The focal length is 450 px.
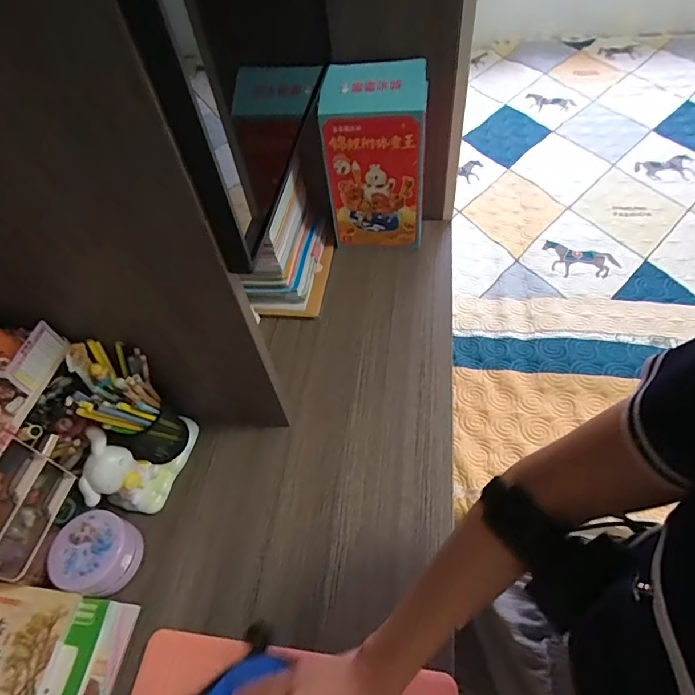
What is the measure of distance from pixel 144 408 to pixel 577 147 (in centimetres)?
151.8

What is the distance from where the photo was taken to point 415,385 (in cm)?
64.4

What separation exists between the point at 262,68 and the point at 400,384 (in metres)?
0.505

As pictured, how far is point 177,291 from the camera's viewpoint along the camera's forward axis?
0.427 m

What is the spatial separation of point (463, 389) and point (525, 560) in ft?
2.136

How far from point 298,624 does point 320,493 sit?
0.460 feet

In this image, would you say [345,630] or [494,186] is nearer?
[345,630]

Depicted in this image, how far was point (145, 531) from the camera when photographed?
55.3cm

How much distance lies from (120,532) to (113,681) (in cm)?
14.3

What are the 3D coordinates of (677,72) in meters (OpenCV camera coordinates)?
(1.271, -1.060, 1.736)

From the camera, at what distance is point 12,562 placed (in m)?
0.461

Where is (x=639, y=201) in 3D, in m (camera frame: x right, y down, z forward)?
(0.802, -0.400, 1.238)

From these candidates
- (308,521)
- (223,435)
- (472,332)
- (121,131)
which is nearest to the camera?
(121,131)

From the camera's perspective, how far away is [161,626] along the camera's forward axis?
19.39 inches

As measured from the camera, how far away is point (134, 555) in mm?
523

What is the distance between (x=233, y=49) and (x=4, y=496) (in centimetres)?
64.0

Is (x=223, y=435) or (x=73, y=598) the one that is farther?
(x=223, y=435)

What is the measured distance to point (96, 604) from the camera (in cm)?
49.8

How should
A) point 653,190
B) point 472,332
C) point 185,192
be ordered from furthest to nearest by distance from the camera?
point 653,190 > point 472,332 > point 185,192

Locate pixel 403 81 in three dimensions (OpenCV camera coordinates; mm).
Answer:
(78, -369, 625)

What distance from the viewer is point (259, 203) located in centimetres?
78.2

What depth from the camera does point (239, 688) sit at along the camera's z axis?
1.280 feet
